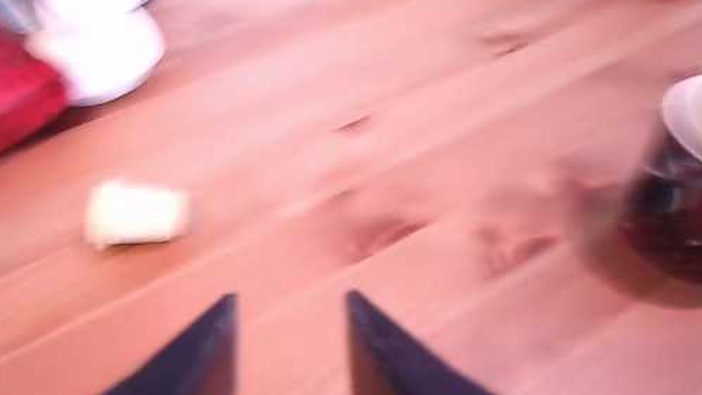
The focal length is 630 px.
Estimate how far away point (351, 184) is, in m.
0.378
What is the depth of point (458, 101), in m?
0.427
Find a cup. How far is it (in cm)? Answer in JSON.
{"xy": [664, 198], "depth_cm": 30.9}
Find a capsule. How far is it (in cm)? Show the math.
Pixel: (136, 213)
Edges: (136, 184), (136, 244)
Apparent span = 244 − 184 = 60 px
Physical span ≈ 3.2 cm
Distance = focal length × physical span ÷ apparent span = 630 × 3.2 ÷ 60 = 33.6 cm
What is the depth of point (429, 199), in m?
0.368
